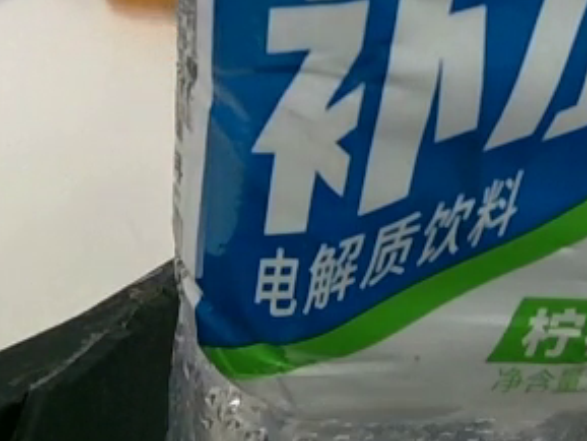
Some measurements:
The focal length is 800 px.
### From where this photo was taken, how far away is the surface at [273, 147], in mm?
approximately 69 mm

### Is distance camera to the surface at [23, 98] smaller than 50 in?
yep

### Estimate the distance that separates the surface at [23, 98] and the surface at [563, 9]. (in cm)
approximately 61.6 cm

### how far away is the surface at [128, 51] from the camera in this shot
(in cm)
approximately 68.1 cm

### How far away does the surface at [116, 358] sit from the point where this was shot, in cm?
approximately 10.3 cm

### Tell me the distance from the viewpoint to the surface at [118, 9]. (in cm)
approximately 70.6 cm

